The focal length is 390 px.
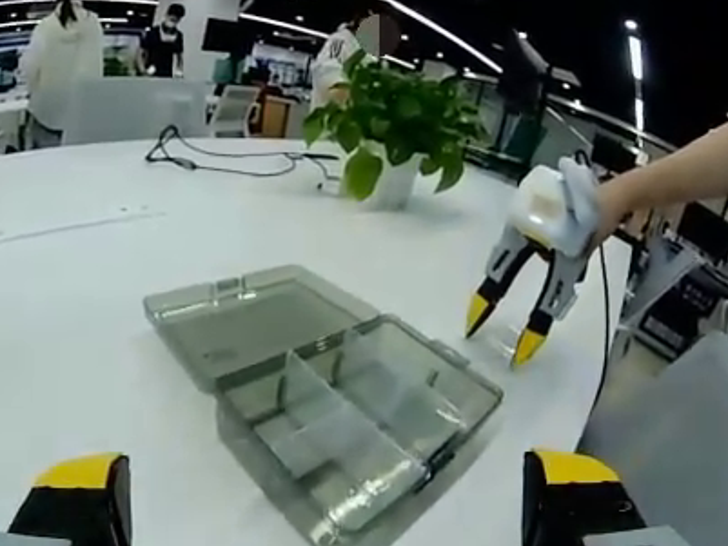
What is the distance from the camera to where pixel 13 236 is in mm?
336

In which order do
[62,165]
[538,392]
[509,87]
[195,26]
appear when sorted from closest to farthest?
1. [538,392]
2. [62,165]
3. [509,87]
4. [195,26]

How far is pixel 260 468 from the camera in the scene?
20.1 cm

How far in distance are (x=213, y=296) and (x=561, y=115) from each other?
5802mm

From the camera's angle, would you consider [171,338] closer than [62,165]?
Yes

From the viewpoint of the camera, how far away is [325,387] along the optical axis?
21.1 centimetres

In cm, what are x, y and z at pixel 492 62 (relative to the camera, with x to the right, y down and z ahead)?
(194.3, -305.7, 476.9)

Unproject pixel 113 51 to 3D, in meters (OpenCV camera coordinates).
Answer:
(-3.616, -3.416, 4.116)

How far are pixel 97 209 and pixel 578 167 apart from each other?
595 mm

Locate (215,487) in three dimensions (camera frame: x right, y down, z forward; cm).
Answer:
(-8.2, 12.2, 18.1)

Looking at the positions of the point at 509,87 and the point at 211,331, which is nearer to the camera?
the point at 211,331

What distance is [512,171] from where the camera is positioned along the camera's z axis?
1939 mm

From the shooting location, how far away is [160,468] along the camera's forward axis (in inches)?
7.00

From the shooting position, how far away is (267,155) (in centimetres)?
99.6

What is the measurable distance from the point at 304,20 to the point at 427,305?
603.3cm

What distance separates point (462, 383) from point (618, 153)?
5.281m

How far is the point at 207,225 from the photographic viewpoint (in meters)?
0.493

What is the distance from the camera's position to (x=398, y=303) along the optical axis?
0.431 m

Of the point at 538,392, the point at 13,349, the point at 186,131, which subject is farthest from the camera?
the point at 186,131

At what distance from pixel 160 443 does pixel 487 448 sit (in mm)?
233

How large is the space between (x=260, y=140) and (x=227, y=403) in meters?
1.177

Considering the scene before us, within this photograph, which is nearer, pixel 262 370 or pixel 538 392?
pixel 262 370

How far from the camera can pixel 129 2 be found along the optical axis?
396.0 centimetres
